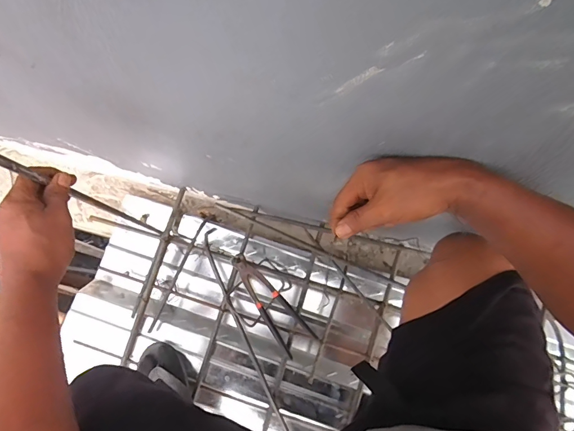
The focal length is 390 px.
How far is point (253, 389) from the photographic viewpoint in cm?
76.3

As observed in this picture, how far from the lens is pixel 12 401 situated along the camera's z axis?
241mm

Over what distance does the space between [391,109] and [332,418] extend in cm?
65.8

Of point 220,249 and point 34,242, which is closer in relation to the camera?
point 34,242

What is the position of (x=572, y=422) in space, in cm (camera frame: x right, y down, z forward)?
(49.8, 36.3, 71.4)

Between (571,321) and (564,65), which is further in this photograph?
(571,321)

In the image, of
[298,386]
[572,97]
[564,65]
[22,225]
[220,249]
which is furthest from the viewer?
[220,249]

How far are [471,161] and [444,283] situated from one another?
21.4 centimetres

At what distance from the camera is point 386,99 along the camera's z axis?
29.6cm

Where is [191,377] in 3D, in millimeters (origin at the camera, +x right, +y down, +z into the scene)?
(-189, 319, 750)

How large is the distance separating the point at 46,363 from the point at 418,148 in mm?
354

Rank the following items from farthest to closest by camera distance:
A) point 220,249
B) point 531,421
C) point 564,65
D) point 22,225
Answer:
point 220,249
point 531,421
point 22,225
point 564,65

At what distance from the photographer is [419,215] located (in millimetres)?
365

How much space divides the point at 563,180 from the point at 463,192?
0.300ft

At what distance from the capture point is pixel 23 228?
32.2cm

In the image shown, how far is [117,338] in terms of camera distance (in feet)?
2.528

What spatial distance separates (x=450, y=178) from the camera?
0.345 m

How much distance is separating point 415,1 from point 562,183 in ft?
0.809

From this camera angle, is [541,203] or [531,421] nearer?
[541,203]

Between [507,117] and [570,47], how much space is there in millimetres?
79

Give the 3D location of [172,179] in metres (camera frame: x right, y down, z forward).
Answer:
(-0.239, -0.075, 0.788)

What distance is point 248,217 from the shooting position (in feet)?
2.532

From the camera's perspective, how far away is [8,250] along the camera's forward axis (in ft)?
1.051
